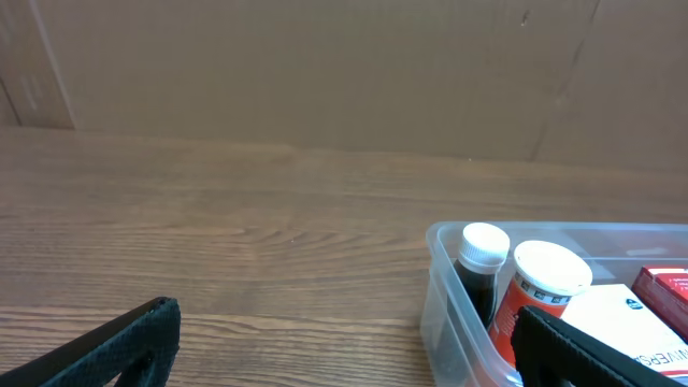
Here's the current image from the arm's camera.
- Suppose you drive the end effector forward by 20cm. Would you still come up short of the white cap seen at column 484, row 251?
a. Yes
b. No
- b
- Is the white cap seen at column 484, row 251 sitting left or right of the fingertips?
a. left
b. right
- b
- Which way must you shift to be aligned with the container seen at column 617, row 246: left or right?
a. right
b. left
- a
- left or right for the red box seen at column 660, row 285
a. left
b. right
- b
- Estimate how much forward motion is left before the fingertips draw even with the container seen at column 617, row 246.
a. 24cm
b. 16cm
- b
